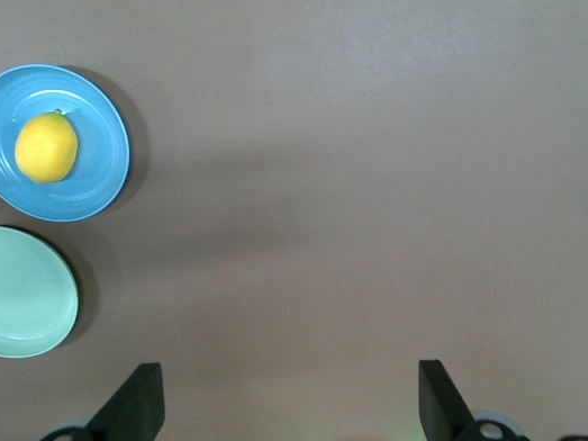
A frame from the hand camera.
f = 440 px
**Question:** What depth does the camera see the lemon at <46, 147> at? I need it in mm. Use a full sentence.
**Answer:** The range from the camera to the lemon at <46, 147> is 519 mm.

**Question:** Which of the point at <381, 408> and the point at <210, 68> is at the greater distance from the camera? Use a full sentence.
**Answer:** Comparing the point at <210, 68> and the point at <381, 408>, the more distant object is the point at <381, 408>.

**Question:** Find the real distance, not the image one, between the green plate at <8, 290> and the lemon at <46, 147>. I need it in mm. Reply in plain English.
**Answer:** Straight-line distance, the green plate at <8, 290> to the lemon at <46, 147>: 238 mm.

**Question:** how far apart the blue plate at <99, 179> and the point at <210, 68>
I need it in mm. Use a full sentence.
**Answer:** The real-world distance between the blue plate at <99, 179> and the point at <210, 68> is approximately 207 mm.

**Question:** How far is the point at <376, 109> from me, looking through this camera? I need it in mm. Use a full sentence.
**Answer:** Relative to the camera, the point at <376, 109> sits at a depth of 548 mm.

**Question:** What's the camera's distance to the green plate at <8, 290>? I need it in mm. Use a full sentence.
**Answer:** The z-distance from the camera to the green plate at <8, 290> is 628 mm.

